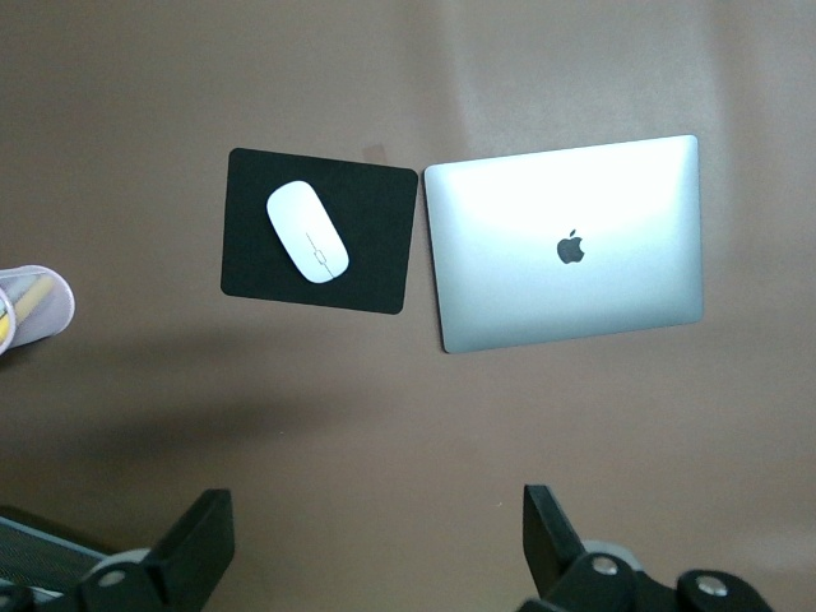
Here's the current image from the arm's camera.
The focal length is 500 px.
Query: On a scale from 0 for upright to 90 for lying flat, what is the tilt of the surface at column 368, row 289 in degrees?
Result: 90
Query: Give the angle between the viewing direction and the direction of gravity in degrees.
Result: 8
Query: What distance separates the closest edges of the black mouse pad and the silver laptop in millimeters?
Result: 9
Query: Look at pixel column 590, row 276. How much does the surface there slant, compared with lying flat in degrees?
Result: 0
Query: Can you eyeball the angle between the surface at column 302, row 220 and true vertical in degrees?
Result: 81
